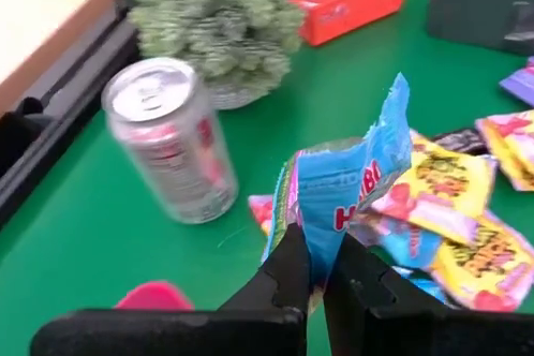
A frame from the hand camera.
<question>Which horizontal direction in the camera image points from the silver can seen at 169,137 toward the blue packet seen at 351,196: right or left?</question>
<answer>right</answer>
<question>Which direction, left or right as seen in the image, should the blue packet seen at 351,196 be nudged to get it closer to the silver can seen at 169,137?</question>
<answer>left</answer>
<question>Dragging both straight at the camera, does the blue packet seen at 351,196 reach it after the silver can seen at 169,137?</question>
<answer>no</answer>
